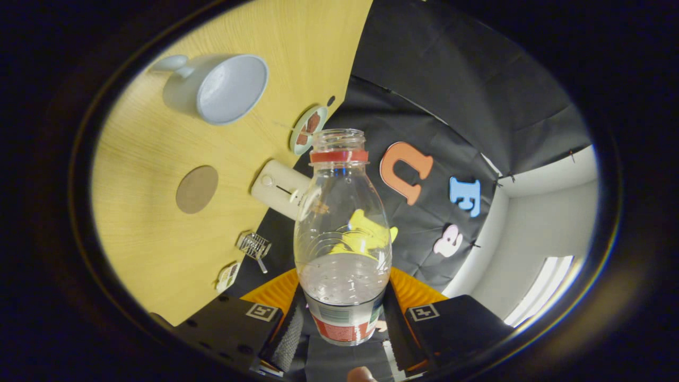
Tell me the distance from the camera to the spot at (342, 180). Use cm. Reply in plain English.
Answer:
Roughly 9.4 centimeters.
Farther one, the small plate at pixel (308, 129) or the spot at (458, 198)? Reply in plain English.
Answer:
I'd go with the spot at (458, 198).
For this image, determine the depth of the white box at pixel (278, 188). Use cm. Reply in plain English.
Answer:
Around 44.1 centimeters.
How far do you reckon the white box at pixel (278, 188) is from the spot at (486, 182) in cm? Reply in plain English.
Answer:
Approximately 152.9 centimeters.
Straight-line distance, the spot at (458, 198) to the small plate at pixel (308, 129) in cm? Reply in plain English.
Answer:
About 109.1 centimeters, straight-line.
